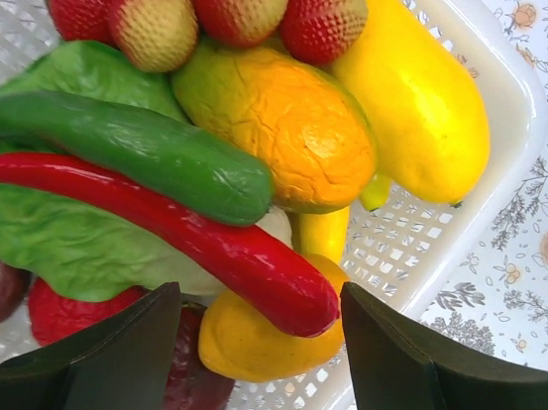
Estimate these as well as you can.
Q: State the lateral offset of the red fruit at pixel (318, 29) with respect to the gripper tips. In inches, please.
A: Right 1.0 in.
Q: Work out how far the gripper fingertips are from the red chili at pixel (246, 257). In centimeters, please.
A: 1.7 cm.
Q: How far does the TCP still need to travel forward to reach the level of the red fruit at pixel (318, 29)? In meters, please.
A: 0.093 m.
